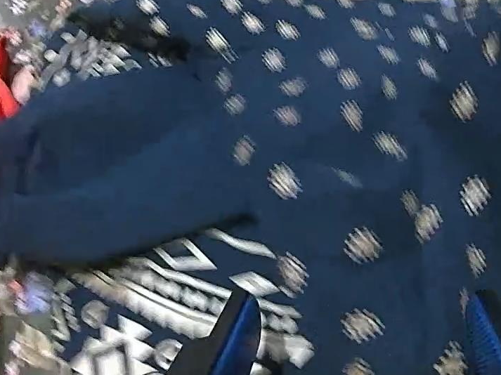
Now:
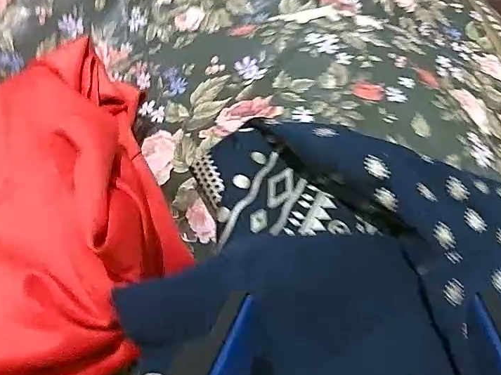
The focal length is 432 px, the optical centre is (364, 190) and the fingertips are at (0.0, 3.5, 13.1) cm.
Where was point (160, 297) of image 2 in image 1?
out of view
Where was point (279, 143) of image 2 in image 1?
[85, 23]
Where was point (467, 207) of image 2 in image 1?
[244, 15]
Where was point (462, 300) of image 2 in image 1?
[231, 85]
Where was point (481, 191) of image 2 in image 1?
[261, 1]
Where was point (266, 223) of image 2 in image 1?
[70, 79]
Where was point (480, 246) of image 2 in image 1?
[257, 41]
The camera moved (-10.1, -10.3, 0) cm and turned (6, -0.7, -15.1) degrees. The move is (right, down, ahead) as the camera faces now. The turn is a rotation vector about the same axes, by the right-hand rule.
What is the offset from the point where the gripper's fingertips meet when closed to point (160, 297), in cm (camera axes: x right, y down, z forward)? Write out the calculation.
In image 1: out of view, so can't triangulate
Depth by eye ≈ 16.0 cm
Right of the camera ≈ -8.4 cm
Down from the camera ≈ 4.4 cm
From the fingertips = (right, down, depth) − fingertips = (-8.4, 4.4, 16.0) − (0.0, 3.5, 13.1) = (-8.4, 0.9, 2.9) cm
Would the fingertips close on that exact spot? no
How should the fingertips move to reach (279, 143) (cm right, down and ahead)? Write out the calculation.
In image 1: (85, 23)
Lens distortion: too large to triangulate
Depth by eye ≈ 24.1 cm
Right of the camera = (x − centre x) × depth ÷ focal length = (279 − 364) × 24.1 ÷ 432 = -4.7 cm
Down from the camera = (y − centre y) × depth ÷ focal length = (143 − 190) × 24.1 ÷ 432 = -2.6 cm
From the fingertips = (right, down, depth) − fingertips = (-4.7, -2.6, 24.1) − (0.0, 3.5, 13.1) = (-4.7, -6.1, 11.0) cm
Would the fingertips close on that exact spot? no
